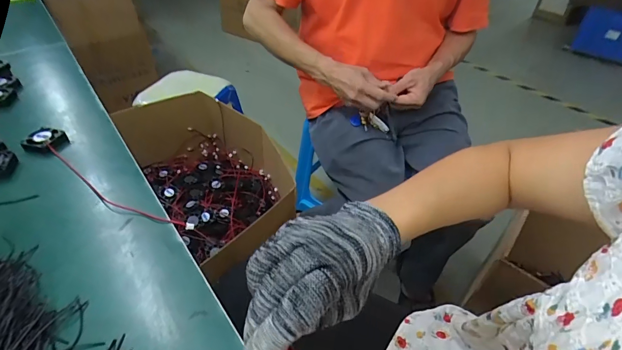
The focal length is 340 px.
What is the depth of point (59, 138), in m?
0.40
